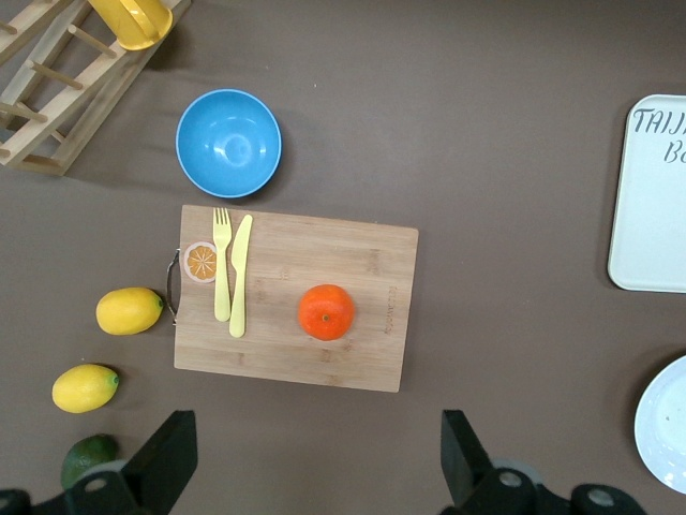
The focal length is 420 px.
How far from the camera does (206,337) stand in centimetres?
59.1

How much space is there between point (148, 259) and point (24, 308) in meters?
0.201

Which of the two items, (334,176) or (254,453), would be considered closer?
(334,176)

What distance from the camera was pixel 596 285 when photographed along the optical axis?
0.584 meters

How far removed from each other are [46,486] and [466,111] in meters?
0.828

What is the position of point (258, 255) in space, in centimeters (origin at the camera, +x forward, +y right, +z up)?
(57.6, -12.1, 0.9)

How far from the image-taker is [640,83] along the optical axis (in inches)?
21.81

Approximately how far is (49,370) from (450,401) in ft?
1.944

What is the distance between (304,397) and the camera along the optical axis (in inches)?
23.88

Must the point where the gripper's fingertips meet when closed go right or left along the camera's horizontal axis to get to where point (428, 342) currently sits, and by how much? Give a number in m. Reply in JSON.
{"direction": "right", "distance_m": 0.127}

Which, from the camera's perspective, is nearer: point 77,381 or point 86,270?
point 77,381

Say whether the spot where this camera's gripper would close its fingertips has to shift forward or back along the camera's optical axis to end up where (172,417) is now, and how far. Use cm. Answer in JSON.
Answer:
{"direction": "back", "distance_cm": 2.1}

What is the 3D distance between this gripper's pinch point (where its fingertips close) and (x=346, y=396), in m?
0.461

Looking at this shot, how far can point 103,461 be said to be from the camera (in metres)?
0.579

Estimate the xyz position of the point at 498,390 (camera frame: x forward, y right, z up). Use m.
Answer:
(0.601, 0.221, -0.185)

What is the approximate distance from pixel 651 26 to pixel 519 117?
0.203m

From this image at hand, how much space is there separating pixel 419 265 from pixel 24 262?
0.568 meters

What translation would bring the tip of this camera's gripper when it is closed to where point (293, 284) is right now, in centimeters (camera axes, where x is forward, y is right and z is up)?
(41.6, -6.4, 3.1)

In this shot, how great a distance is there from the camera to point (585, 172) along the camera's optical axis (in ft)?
1.863

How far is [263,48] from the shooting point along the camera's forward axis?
1.829 feet

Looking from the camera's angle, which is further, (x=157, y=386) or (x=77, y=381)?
(x=157, y=386)

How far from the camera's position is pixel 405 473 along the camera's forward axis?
61.5cm

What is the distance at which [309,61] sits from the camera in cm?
55.8

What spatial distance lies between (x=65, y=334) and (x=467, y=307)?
585 millimetres

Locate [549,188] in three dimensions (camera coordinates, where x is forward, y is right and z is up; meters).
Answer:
(0.571, 0.280, 0.102)
